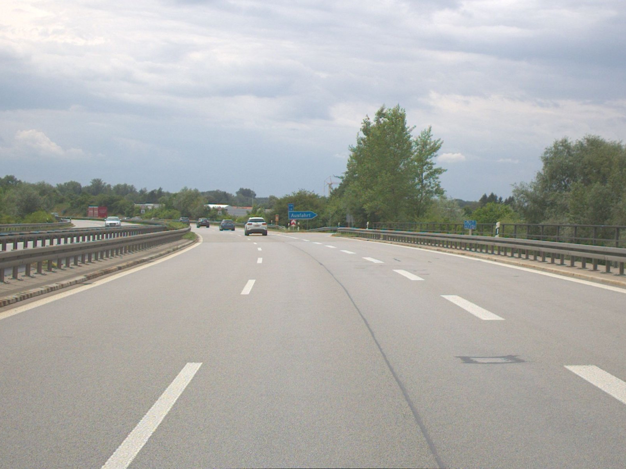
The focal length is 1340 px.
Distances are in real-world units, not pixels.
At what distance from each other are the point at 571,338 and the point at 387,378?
4362mm

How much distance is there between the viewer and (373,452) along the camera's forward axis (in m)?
8.68

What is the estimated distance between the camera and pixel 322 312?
2092 centimetres

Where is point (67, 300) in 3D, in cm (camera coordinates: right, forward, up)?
(-439, 2407, -118)

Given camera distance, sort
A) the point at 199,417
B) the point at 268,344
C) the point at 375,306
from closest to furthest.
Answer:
1. the point at 199,417
2. the point at 268,344
3. the point at 375,306

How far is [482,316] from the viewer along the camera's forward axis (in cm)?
1968

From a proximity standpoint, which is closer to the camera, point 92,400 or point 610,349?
point 92,400

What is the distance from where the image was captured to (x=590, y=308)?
21392mm

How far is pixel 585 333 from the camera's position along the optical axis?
55.9 ft

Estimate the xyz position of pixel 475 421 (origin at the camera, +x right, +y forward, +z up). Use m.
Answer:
(1.20, 9.91, -1.37)

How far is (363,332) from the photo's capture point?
17429mm

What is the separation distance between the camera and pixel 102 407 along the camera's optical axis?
1070cm

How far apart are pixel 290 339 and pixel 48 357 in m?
3.30

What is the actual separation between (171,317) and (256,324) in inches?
63.3

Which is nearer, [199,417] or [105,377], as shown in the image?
[199,417]

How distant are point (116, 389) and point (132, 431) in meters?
2.28

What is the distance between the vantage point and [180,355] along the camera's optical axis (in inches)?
579

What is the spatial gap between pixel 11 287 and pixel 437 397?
15.3m

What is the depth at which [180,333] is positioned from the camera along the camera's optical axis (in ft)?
56.8

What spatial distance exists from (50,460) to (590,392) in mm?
4982

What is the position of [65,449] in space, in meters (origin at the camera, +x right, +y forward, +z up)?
(-1.62, 8.83, -1.41)

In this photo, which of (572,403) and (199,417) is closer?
(199,417)

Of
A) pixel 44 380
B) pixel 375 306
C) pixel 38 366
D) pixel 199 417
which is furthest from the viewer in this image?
pixel 375 306
